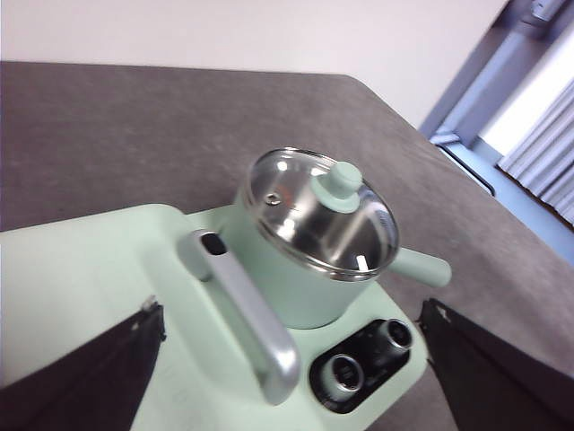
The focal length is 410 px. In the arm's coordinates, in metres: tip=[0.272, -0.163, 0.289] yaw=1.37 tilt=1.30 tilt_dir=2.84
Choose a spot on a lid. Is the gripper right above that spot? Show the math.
Lid: pixel (311, 204)
Going straight down, the gripper lands: below the picture
Offset right in the picture ≈ 0.049 m
Offset up in the picture ≈ 0.205 m
Picture right, in the arm's axes = (cos(yaw), sin(yaw)) = (cos(1.37), sin(1.37)) = (0.199, 0.980)
Picture up, in the arm's axes = (-sin(yaw), cos(yaw)) = (-0.980, 0.199)
Move = offset right × picture right + offset up × picture up = 0.049 × (0.199, 0.980) + 0.205 × (-0.980, 0.199) = (-0.191, 0.089) m
New position = tip + move = (0.272, -0.163) + (-0.191, 0.089) = (0.081, -0.074) m
Length of the move = √((-0.191)² + 0.089²) = 0.211 m
Lined up (within 0.02 m)? 0.211 ≥ 0.02, so no
